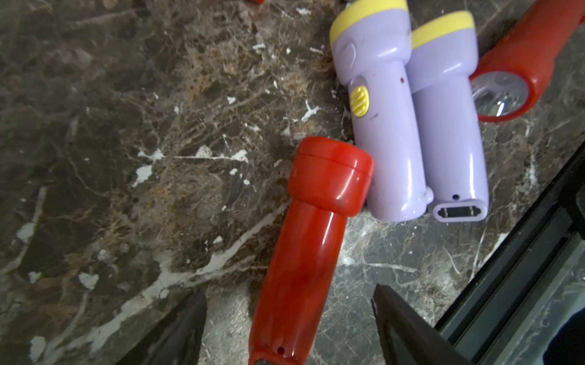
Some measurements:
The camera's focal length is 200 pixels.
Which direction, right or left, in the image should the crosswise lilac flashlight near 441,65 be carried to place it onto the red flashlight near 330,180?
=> Left.
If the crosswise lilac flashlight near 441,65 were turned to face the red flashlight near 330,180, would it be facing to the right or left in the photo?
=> Left.
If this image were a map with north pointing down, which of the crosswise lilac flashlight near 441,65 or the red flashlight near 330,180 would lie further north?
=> The red flashlight.
